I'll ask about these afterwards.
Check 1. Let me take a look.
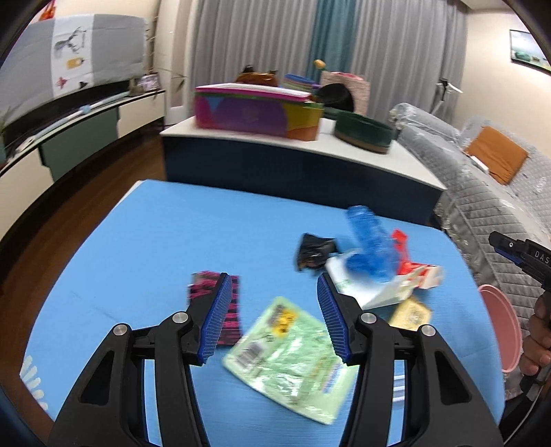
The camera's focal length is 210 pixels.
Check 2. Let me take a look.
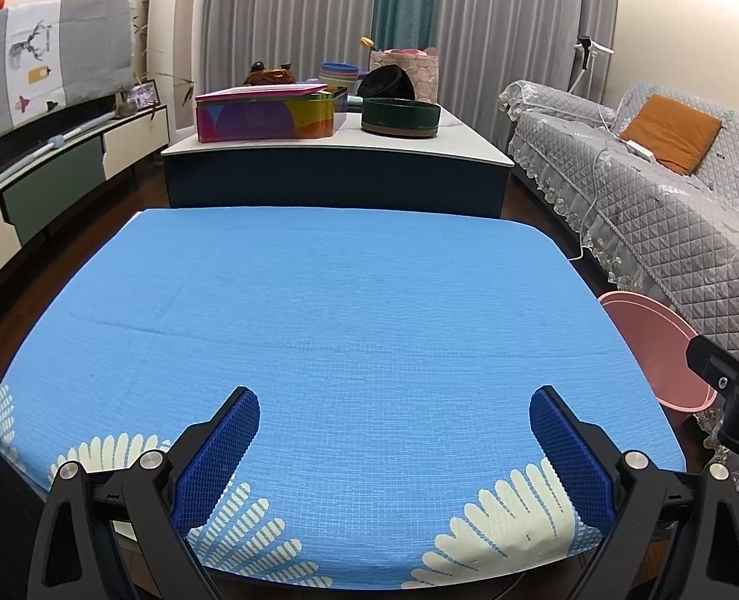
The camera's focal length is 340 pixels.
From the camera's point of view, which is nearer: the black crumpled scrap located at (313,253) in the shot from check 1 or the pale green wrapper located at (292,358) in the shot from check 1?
The pale green wrapper.
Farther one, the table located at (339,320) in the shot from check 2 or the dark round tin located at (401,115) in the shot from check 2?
The dark round tin.
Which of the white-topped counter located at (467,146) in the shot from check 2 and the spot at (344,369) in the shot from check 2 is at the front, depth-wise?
The spot at (344,369) in the shot from check 2.
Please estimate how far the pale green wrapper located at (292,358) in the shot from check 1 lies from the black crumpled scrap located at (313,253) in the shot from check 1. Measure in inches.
5.4 inches.
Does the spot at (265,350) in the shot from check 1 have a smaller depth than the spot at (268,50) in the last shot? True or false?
True.
